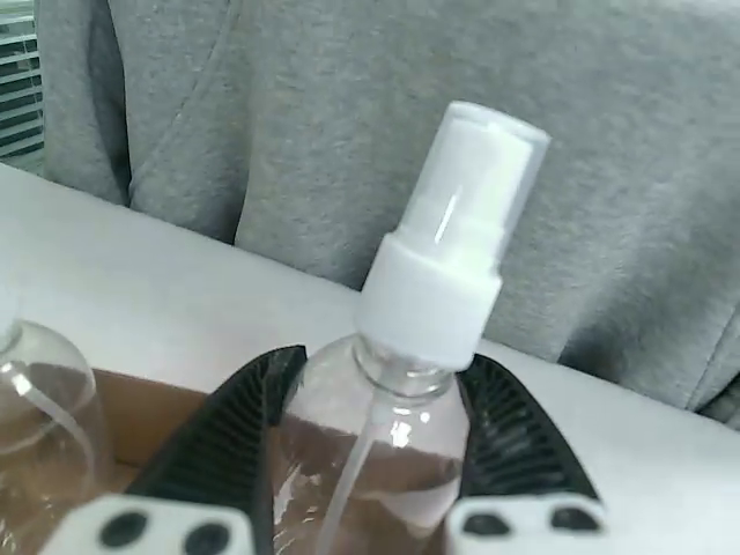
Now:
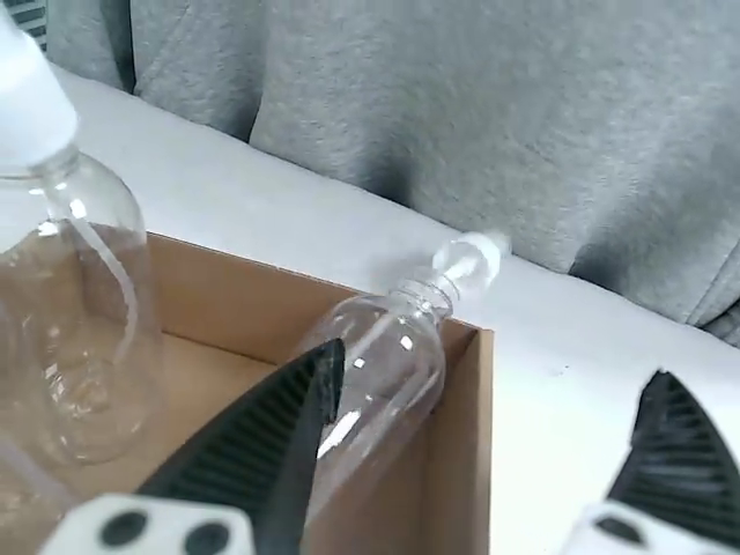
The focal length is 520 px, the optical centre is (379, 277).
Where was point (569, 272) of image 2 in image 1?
[560, 359]
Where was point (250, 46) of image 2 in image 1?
[235, 148]
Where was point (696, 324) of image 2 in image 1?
[697, 407]
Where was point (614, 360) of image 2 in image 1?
[617, 450]
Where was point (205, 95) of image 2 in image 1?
[192, 192]
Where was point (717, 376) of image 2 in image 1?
[725, 461]
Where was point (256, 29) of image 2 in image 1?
[241, 132]
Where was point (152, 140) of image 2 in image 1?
[138, 240]
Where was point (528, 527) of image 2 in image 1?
out of view
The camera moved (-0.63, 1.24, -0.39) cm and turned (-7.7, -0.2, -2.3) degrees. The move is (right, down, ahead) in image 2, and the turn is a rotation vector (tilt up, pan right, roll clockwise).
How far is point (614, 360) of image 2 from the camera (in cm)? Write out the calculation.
In image 1: (617, 450)
Lens distortion: small
Without the rotation = (617, 450) rotated by (7.7, 0.2, 2.3) degrees = (605, 384)
Disparity in y = 384 - 360 = 24 px
Pixels from centre = 384 - 277 = 107 px
Depth = (focal length · move down - pixels from centre · move ahead) / disparity = (520 · 1.24 - 107 · (-0.39)) / 24 = (644.8 - (-41.73)) / 24 = 686.53 / 24 = 28.6 cm
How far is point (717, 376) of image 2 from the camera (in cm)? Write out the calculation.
In image 1: (725, 461)
Lens distortion: small
Without the rotation = (725, 461) rotated by (7.7, 0.2, 2.3) degrees = (708, 399)
Disparity in y = 399 - 376 = 23 px
Pixels from centre = 399 - 277 = 122 px
Depth = (focal length · move down - pixels from centre · move ahead) / disparity = (520 · 1.24 - 122 · (-0.39)) / 23 = (644.8 - (-47.58)) / 23 = 692.38 / 23 = 30.1 cm
